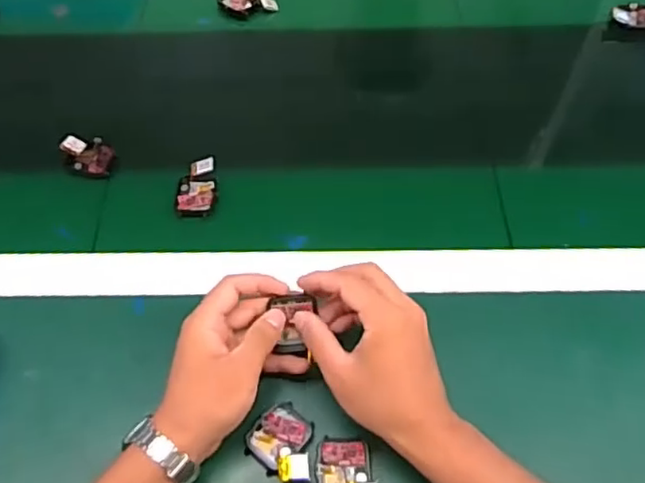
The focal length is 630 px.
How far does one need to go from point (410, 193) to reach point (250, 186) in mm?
162

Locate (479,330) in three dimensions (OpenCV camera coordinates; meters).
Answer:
(0.126, 0.071, 0.513)

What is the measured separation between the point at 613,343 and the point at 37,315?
47.2cm

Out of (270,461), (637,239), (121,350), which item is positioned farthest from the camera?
(637,239)

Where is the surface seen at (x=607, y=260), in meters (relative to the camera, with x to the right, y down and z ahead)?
(0.243, 0.016, 0.553)

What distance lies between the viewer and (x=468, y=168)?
620 millimetres

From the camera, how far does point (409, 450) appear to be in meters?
0.403

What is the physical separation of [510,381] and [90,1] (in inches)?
24.90

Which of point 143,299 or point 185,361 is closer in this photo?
point 185,361

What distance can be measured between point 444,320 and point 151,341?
0.236m

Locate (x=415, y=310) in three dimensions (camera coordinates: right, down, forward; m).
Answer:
(0.061, 0.046, 0.422)

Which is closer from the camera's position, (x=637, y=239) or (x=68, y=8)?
(x=637, y=239)

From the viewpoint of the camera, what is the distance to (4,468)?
0.454 m

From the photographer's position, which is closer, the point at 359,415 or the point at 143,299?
the point at 359,415

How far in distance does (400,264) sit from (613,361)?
0.604ft

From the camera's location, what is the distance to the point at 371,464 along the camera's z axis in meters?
0.448

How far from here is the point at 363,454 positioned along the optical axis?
450mm

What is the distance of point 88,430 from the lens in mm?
468

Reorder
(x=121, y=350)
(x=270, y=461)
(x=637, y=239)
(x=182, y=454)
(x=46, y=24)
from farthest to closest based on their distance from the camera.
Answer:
(x=46, y=24)
(x=637, y=239)
(x=121, y=350)
(x=270, y=461)
(x=182, y=454)

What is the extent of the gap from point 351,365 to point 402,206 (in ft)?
0.856

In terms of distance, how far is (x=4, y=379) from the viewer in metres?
0.487

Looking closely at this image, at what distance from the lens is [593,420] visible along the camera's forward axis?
483 millimetres

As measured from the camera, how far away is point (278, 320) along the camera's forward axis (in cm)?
45.3
